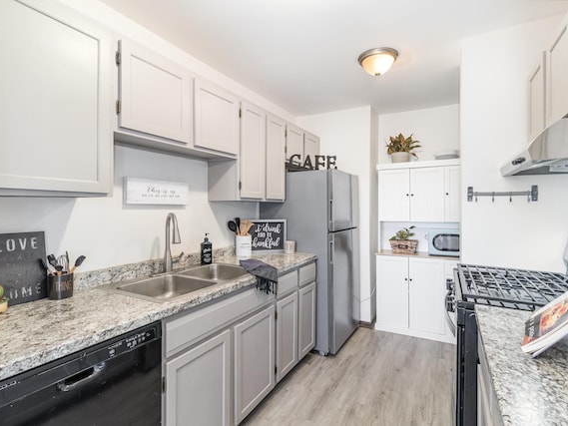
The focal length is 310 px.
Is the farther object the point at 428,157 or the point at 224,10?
the point at 428,157

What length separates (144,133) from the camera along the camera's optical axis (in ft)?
5.31

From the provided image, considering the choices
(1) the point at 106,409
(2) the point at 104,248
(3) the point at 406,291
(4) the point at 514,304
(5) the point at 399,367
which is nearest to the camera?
(1) the point at 106,409

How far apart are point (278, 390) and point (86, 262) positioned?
1584mm

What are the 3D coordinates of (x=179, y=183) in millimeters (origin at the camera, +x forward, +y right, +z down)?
(2208, -762, -217)

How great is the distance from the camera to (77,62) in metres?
1.31

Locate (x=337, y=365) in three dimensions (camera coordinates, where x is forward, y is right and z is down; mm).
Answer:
(2621, 461, 1310)

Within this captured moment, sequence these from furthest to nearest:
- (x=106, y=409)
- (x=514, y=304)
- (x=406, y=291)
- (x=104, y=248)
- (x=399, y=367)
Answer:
(x=406, y=291) → (x=399, y=367) → (x=104, y=248) → (x=514, y=304) → (x=106, y=409)

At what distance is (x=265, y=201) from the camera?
2633 mm

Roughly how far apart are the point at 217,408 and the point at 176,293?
0.70 meters

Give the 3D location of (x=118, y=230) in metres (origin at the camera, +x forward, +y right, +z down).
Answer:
(1.81, -0.99, 0.11)

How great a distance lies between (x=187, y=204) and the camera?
7.51ft

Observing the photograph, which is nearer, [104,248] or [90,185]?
[90,185]

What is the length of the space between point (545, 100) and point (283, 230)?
201 centimetres

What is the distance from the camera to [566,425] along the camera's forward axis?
0.60m

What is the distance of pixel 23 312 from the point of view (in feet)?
4.03

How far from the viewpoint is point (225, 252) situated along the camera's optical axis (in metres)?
2.65

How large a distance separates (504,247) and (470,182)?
1.61ft

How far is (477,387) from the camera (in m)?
1.17

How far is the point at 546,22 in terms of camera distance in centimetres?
193

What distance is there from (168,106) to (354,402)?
2285 millimetres

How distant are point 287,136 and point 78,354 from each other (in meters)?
2.42

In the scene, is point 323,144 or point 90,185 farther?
point 323,144
